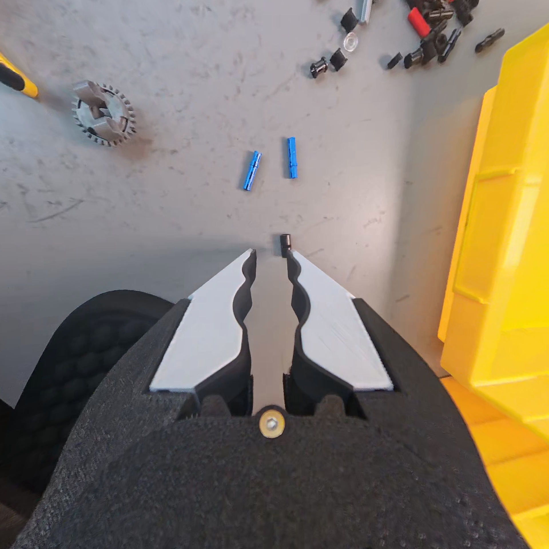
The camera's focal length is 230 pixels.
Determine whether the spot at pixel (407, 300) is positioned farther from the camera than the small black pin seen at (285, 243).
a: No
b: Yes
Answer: b
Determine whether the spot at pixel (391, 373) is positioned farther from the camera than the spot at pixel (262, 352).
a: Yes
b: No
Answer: b
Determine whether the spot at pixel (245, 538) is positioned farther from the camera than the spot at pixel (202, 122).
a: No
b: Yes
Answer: a
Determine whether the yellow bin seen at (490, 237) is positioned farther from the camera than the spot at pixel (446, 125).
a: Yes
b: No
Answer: b
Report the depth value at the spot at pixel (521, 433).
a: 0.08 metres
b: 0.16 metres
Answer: b
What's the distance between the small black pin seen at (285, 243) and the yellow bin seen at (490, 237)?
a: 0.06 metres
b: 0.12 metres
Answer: b
